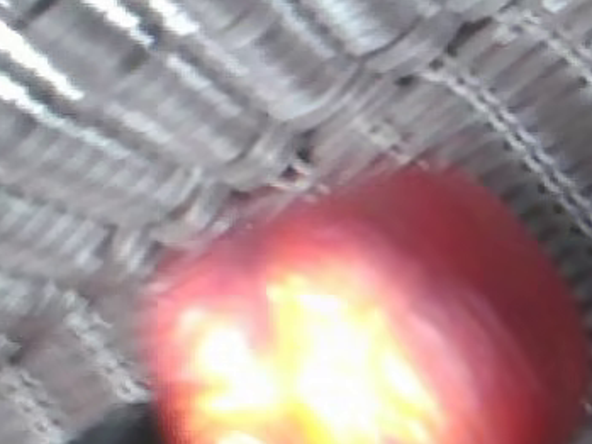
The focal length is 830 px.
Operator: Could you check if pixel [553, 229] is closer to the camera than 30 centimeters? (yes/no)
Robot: Yes
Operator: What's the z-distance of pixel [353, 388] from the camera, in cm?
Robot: 9.7 centimeters
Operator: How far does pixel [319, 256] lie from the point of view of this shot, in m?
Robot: 0.101 meters
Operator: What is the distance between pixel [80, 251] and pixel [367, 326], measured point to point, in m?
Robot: 0.121 meters
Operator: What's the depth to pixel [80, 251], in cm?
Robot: 20.3 centimeters
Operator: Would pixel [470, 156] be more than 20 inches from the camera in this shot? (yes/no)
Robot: No
